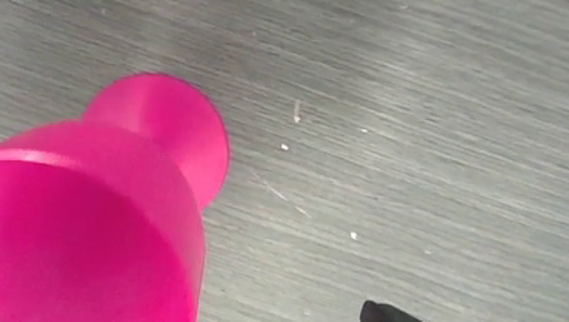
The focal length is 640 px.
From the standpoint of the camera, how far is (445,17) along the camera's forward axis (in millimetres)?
298

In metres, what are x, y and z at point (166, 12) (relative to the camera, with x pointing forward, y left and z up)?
(0.296, 0.055, 0.067)

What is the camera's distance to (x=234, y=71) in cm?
30.3

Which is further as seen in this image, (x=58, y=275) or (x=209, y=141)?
(x=209, y=141)

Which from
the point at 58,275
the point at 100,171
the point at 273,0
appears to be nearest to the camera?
the point at 100,171

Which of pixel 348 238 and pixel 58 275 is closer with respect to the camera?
pixel 58 275

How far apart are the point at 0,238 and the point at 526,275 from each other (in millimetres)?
252

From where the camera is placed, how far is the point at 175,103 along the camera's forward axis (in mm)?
301

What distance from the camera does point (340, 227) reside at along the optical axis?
1.052 feet

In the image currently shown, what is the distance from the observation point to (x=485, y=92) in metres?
0.30

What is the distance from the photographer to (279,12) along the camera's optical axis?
0.973 ft

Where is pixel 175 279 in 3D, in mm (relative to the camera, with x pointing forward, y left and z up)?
(156, 27, -29)

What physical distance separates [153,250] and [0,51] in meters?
0.19

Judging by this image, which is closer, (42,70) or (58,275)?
(58,275)

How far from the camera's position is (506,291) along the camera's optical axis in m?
0.33

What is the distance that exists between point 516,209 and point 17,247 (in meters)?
0.23

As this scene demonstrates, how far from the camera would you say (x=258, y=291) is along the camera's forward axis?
0.33 metres

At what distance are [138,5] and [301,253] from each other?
0.467ft

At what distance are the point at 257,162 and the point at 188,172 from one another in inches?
1.31

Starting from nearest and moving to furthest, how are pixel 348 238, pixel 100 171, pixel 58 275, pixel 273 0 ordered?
pixel 100 171
pixel 58 275
pixel 273 0
pixel 348 238

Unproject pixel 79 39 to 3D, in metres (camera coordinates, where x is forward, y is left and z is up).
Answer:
(0.298, 0.097, 0.057)

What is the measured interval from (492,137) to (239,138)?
0.377 ft

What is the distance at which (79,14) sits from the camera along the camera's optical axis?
29.6 centimetres
